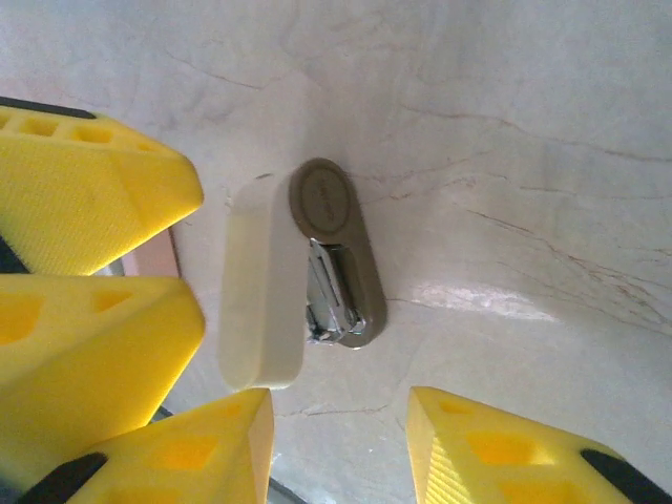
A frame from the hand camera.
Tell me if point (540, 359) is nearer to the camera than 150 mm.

yes

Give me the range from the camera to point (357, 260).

roughly 129 mm

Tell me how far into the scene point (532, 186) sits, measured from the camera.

roughly 98 mm

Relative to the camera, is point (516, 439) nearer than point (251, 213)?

yes

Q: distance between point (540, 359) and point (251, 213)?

roughly 89 mm

